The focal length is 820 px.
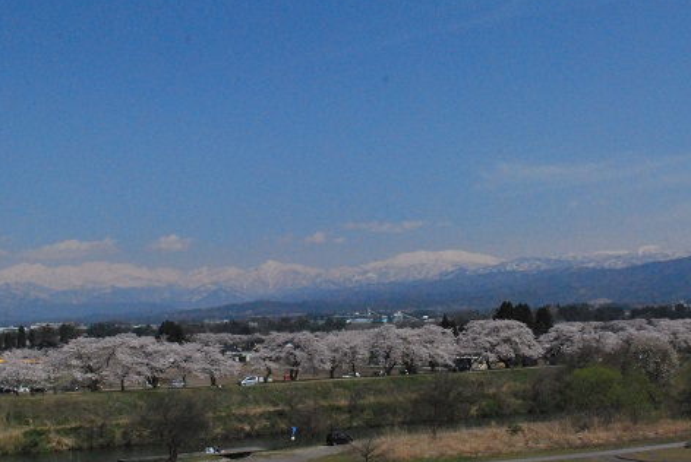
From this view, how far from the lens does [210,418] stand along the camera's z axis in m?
79.0

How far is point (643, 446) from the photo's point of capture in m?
55.9

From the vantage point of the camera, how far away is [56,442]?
73.7 metres

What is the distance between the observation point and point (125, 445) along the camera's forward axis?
74924 millimetres

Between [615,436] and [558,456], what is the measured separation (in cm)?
945

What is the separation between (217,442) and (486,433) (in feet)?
87.4

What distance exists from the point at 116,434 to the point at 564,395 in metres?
42.1

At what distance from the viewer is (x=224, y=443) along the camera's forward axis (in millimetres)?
75448

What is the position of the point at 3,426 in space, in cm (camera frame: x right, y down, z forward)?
(-3141, 1799, 7429)

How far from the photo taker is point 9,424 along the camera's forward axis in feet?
246

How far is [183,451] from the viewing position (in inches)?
2533

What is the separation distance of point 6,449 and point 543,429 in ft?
151

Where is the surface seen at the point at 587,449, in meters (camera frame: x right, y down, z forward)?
(16.36, 14.84, 55.90)

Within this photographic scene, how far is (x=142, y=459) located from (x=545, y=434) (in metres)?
30.6

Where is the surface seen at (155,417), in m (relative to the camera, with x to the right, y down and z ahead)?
(-13.98, 13.78, 59.91)

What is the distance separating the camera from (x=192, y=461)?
59264 mm

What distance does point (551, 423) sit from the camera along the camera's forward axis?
222 ft

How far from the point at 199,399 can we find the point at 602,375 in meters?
37.0
